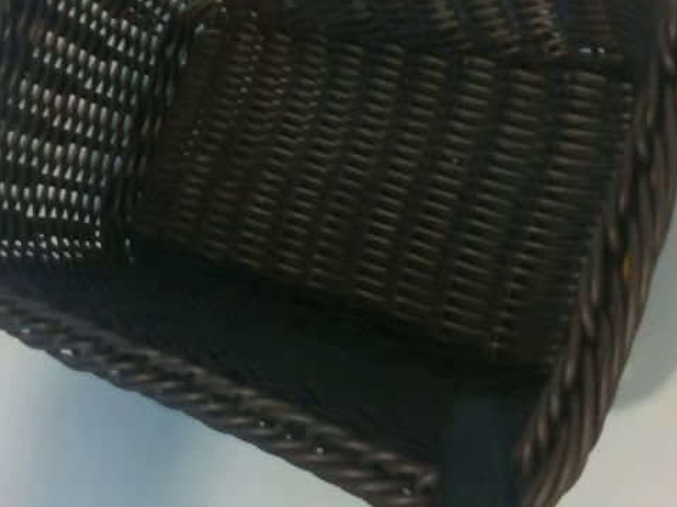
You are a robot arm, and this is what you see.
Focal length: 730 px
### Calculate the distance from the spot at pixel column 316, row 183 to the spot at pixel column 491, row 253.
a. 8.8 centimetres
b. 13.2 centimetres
a

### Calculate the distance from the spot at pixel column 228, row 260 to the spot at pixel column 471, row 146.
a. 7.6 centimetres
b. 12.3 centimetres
b

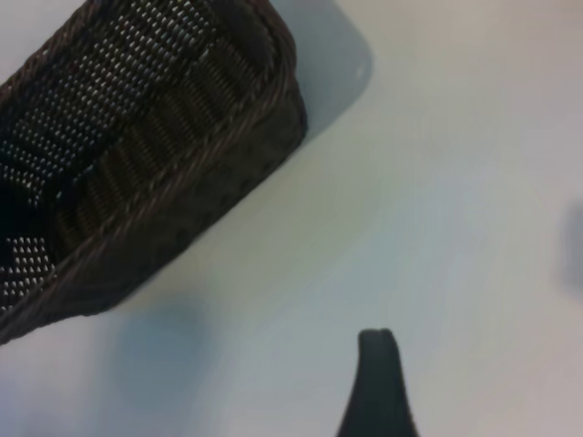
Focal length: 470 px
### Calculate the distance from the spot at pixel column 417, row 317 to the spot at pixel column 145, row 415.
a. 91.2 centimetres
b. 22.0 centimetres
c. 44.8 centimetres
b

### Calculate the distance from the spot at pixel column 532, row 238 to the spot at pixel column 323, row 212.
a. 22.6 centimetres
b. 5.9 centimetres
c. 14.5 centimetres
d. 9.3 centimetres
c

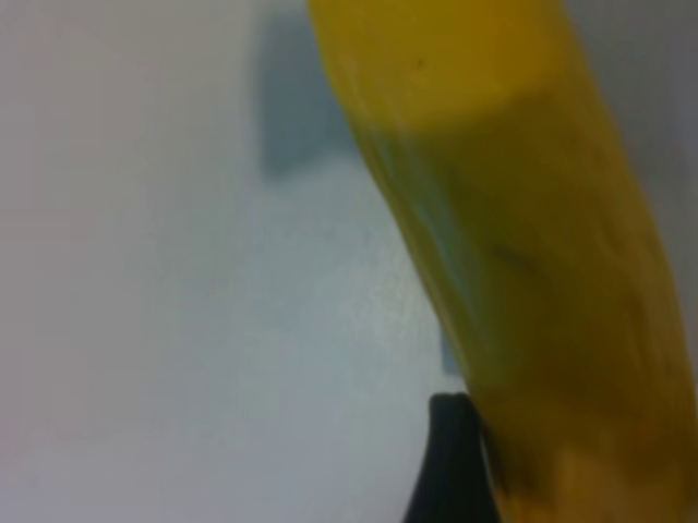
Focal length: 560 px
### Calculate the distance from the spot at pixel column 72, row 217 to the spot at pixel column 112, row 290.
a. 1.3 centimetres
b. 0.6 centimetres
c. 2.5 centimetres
c

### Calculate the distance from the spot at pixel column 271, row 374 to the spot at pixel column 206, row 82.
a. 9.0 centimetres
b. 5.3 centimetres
a

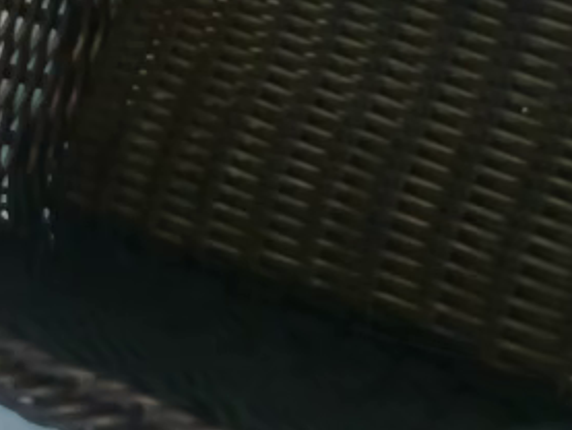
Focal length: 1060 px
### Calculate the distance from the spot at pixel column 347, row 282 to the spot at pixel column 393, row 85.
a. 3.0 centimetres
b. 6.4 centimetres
b

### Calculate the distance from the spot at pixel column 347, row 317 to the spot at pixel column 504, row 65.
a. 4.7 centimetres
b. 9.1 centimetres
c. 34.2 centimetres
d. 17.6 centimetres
b

